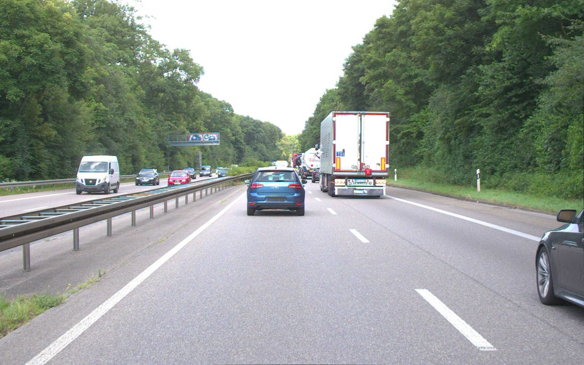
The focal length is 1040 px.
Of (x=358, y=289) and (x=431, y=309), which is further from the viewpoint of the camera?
(x=358, y=289)

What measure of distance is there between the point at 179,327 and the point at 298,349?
63.3 inches

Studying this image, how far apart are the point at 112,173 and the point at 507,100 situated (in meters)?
26.8

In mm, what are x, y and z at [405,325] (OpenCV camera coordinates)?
(1090, 1377, 9842)

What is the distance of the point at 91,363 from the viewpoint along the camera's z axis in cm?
800

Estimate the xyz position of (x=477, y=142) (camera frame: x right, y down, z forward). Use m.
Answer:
(11.41, -2.18, 63.51)

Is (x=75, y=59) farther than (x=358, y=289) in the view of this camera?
Yes

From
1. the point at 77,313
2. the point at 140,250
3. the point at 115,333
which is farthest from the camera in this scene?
the point at 140,250

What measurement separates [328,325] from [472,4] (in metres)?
49.2

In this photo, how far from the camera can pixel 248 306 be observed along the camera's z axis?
36.3ft

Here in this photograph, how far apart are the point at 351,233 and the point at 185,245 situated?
16.3 feet

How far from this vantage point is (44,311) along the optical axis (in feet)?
34.6

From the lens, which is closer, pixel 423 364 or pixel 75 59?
pixel 423 364

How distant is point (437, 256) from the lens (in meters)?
17.2

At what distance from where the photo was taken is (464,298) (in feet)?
38.5

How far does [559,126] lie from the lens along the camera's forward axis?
4104cm

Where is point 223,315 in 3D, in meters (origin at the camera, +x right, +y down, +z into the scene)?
(-0.67, 1.36, 10.45)

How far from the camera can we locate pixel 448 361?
8.18 metres

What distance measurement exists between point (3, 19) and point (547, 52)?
37958mm

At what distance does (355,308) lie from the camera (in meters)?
10.9

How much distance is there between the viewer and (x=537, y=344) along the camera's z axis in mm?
8810

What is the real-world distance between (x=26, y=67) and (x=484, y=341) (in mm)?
64601

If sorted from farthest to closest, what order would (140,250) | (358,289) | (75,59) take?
1. (75,59)
2. (140,250)
3. (358,289)
